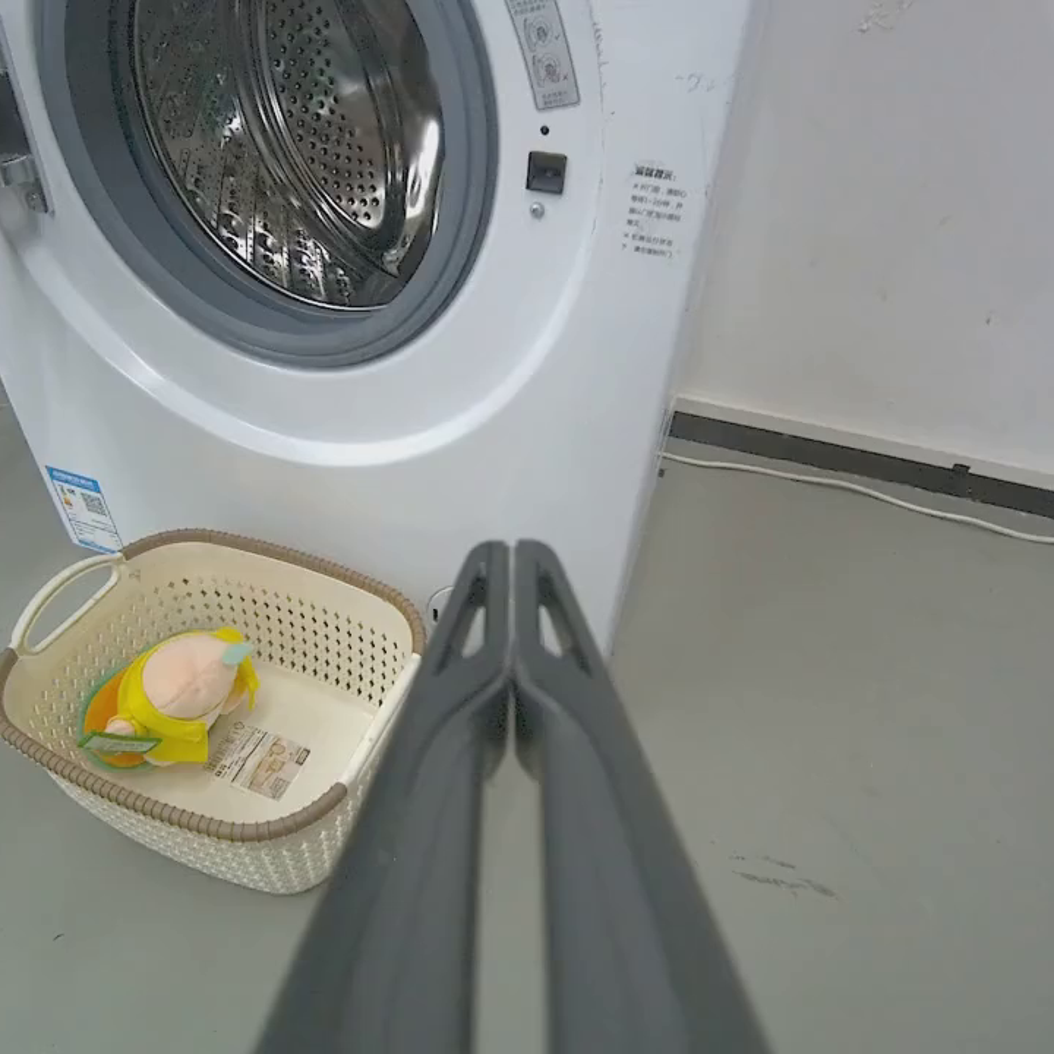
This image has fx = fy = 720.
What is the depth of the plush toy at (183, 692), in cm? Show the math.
Physical size ~ 7.7 cm
Edge pixels: (140, 656), (215, 719)
Size in pixels = sqrt((215 - 140)**2 + (719 - 656)**2) = 98 px
Depth = focal length * physical size / size in pixels = 720 * 7.7 / 98 = 56.6 cm
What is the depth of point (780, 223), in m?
0.874
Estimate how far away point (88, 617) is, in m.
0.605
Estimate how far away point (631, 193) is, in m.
0.396
